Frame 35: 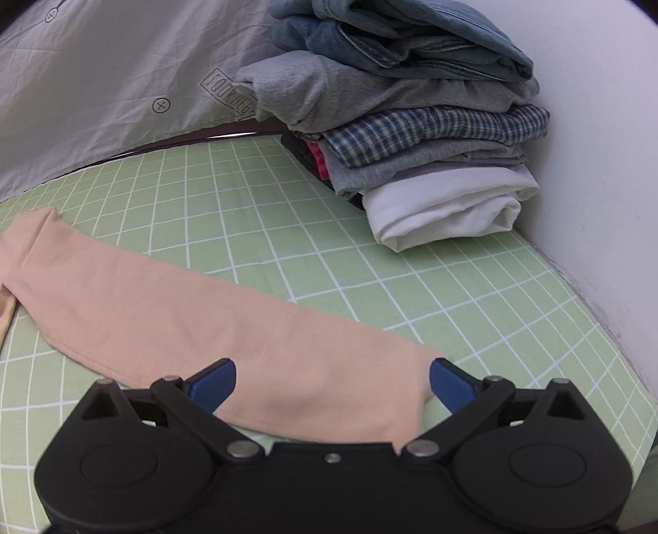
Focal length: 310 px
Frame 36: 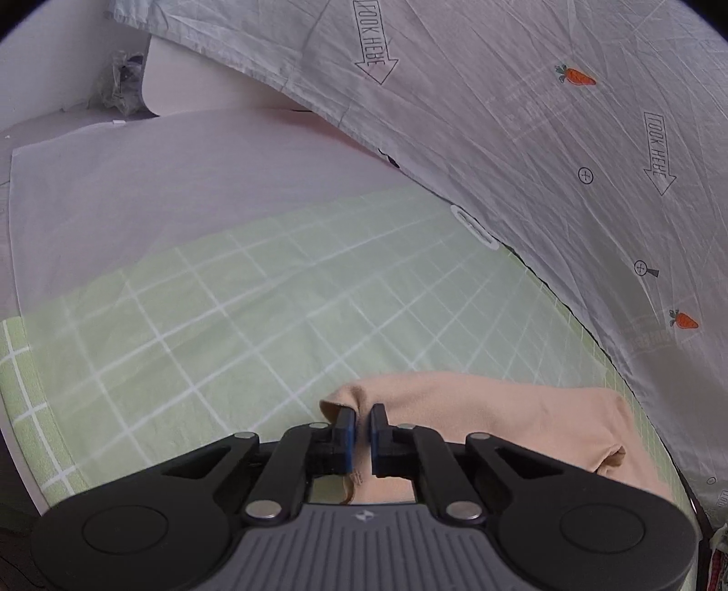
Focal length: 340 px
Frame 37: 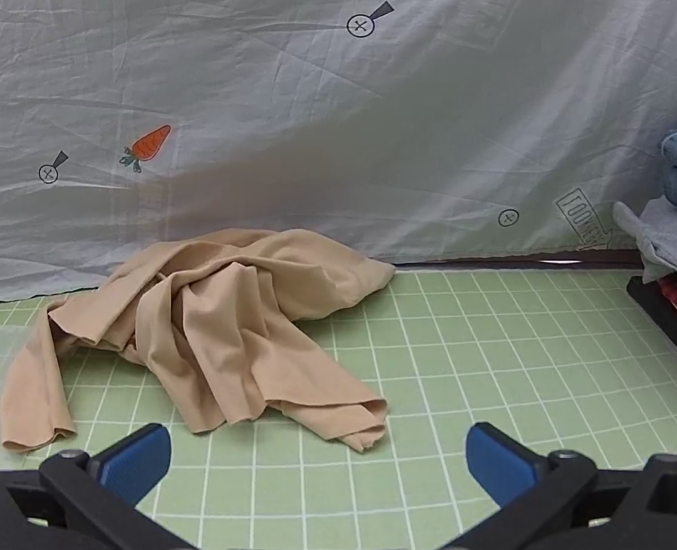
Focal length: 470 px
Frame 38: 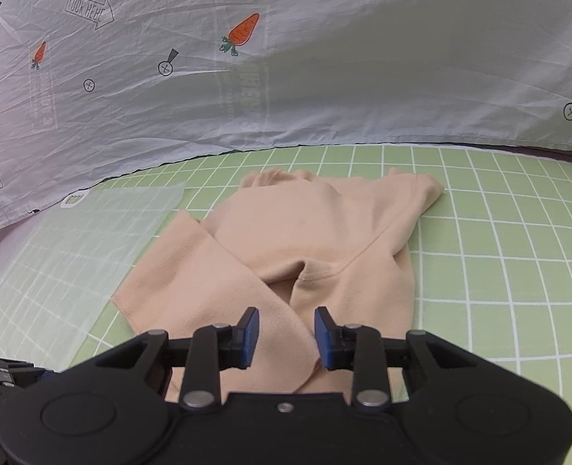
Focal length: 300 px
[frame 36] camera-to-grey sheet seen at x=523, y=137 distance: 43.8 centimetres.
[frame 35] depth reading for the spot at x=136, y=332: 18.6 centimetres.
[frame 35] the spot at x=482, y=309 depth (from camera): 25.1 centimetres.
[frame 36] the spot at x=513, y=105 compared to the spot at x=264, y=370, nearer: The spot at x=264, y=370.
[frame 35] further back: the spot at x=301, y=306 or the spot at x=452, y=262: The spot at x=452, y=262.
